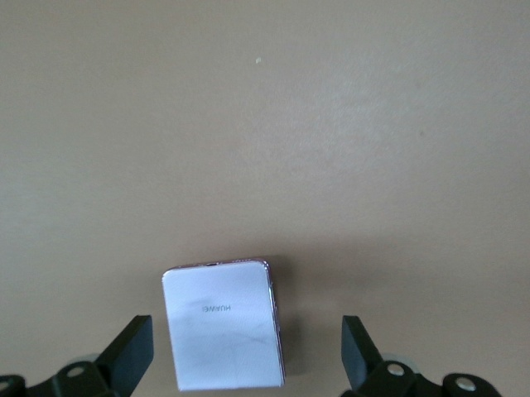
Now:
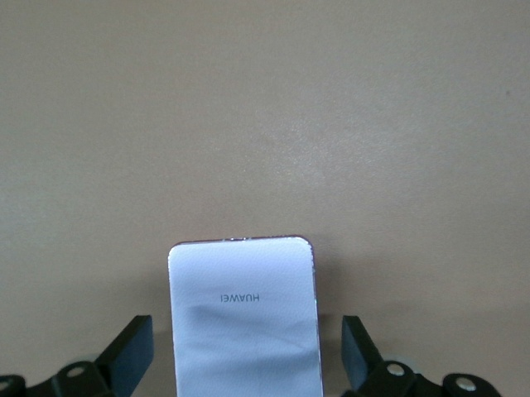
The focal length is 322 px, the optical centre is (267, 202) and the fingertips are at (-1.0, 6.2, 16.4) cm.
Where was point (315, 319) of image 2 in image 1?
[272, 322]
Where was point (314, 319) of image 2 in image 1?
[272, 322]
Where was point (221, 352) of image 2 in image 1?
[206, 349]
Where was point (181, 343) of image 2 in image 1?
[176, 343]
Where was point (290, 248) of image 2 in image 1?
[250, 270]
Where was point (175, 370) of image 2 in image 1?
[174, 362]
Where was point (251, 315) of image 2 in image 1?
[225, 321]
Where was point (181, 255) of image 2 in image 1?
[172, 278]
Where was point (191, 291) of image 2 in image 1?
[181, 304]
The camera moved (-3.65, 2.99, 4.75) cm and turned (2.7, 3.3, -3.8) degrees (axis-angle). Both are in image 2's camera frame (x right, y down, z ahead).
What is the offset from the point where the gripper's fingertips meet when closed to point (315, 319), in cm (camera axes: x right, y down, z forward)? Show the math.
Same point in image 1: (272, 322)
Lens distortion: small
Corrected for the turn = (272, 322) rotated by (-2.7, -3.3, 3.8) degrees = (245, 339)
Parallax in x = 245 - 315 = -70 px
Pixels from centre = 245 - 267 = -22 px
Depth = (focal length · move right - pixels from centre · move ahead) / parallax = (322 · (-3.65) - (-22) · 4.75) / (-70) = (-1175.3 - (-104.5)) / (-70) = -1070.8 / (-70) = 15.3 cm
Right of the camera = (x - centre x) · depth / focal length = (315 - 267) · 15.3 / 322 = 2.3 cm
Down from the camera = (y - centre y) · depth / focal length = (319 - 202) · 15.3 / 322 = 5.6 cm
From the fingertips = (right, down, depth) - fingertips = (2.3, 5.6, 15.3) - (-1.0, 6.2, 16.4) = (3.3, -0.6, -1.1) cm
Would the fingertips close on that exact spot? maybe
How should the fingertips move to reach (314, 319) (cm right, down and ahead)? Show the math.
Same point in image 1: (272, 322)
Lens distortion: small
Corrected for the turn = (272, 322) rotated by (-2.7, -3.3, 3.8) degrees = (245, 339)
Parallax in x = 245 - 314 = -69 px
Pixels from centre = 245 - 267 = -22 px
Depth = (focal length · move right - pixels from centre · move ahead) / parallax = (322 · (-3.65) - (-22) · 4.75) / (-69) = (-1175.3 - (-104.5)) / (-69) = -1070.8 / (-69) = 15.5 cm
Right of the camera = (x - centre x) · depth / focal length = (314 - 267) · 15.5 / 322 = 2.3 cm
Down from the camera = (y - centre y) · depth / focal length = (319 - 202) · 15.5 / 322 = 5.6 cm
From the fingertips = (right, down, depth) - fingertips = (2.3, 5.6, 15.5) - (-1.0, 6.2, 16.4) = (3.3, -0.6, -0.9) cm
Would the fingertips close on that exact spot? maybe
